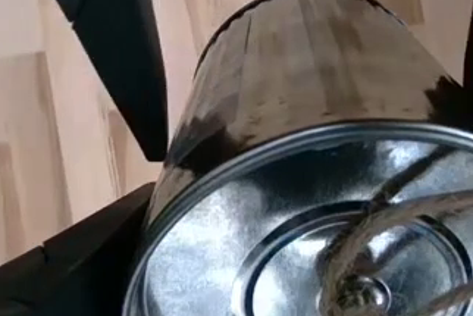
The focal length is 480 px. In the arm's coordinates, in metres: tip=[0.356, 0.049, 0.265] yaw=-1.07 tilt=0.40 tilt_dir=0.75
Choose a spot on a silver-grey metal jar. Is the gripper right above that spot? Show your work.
Silver-grey metal jar: at (325, 105)
Going straight down, the gripper lands at: (344, 201)
Error right in the image: about -0.002 m
Error up in the image: about 0.019 m
Image right, in the arm's axes = (cos(yaw), sin(yaw)) = (cos(-1.07), sin(-1.07)) = (0.480, -0.877)
Image up, in the arm's axes = (-sin(yaw), cos(yaw)) = (0.877, 0.480)
Move = error right * image right + error up * image up = -0.002 * (0.480, -0.877) + 0.019 * (0.877, 0.480) = (0.016, 0.011) m
Goal = tip + move = (0.356, 0.049) + (0.016, 0.011) = (0.372, 0.060) m
Distance to move = sqrt(0.016^2 + 0.011^2) = 0.019 m
Lined up (within 0.02 m)? 0.019 < 0.02, so yes
